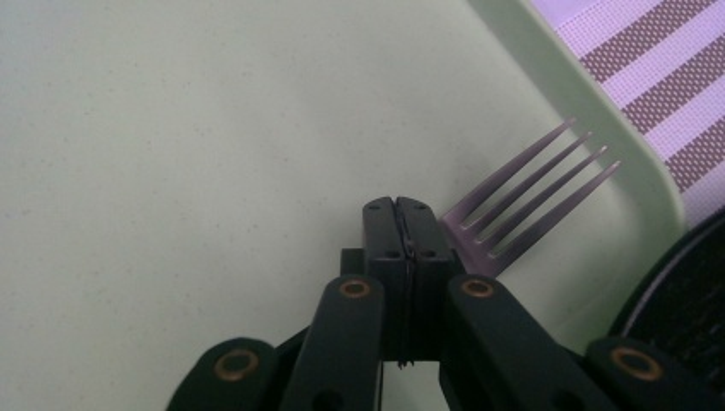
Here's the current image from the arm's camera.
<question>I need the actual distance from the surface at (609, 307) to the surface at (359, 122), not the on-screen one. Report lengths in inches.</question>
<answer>About 3.8in</answer>
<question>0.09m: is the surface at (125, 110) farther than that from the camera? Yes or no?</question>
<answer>Yes</answer>
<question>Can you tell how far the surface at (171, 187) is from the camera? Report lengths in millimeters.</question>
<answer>About 114mm</answer>
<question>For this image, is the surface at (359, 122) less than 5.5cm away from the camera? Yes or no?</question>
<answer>No</answer>
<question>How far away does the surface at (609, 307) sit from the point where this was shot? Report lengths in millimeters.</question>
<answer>About 113mm</answer>
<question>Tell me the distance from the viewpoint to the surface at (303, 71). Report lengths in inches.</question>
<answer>About 4.9in</answer>
